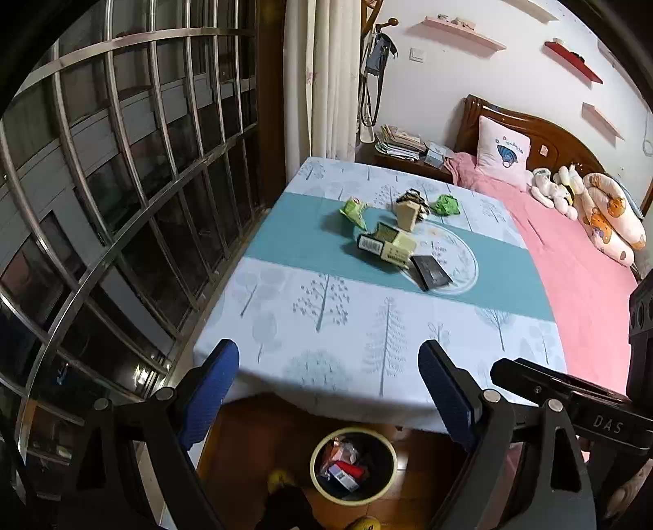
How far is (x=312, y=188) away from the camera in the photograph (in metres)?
0.59

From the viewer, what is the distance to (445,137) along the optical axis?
1324 millimetres

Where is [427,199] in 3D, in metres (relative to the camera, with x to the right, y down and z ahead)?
(0.262, -0.198, 0.600)

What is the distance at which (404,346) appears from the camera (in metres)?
0.33

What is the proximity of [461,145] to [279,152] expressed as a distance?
1.14 meters

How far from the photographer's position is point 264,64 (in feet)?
2.01

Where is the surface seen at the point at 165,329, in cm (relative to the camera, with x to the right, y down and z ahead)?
(-43.6, 14.8, 57.4)

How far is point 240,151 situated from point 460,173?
1.08 m

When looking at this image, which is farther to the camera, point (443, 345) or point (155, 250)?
point (155, 250)

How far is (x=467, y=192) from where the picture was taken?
2.165 ft

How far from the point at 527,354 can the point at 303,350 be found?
382 millimetres

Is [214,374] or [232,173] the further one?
[232,173]

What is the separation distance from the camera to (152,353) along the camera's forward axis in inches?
20.89

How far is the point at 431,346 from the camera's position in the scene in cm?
9.7

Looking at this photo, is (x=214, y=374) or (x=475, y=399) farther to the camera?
(x=214, y=374)

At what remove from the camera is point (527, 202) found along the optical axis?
987 mm

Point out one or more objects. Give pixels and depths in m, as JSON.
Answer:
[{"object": "tablecloth", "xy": [326, 326], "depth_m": 0.352}, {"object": "bin", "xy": [354, 465], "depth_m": 0.616}]

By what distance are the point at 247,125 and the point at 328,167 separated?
14.42 inches
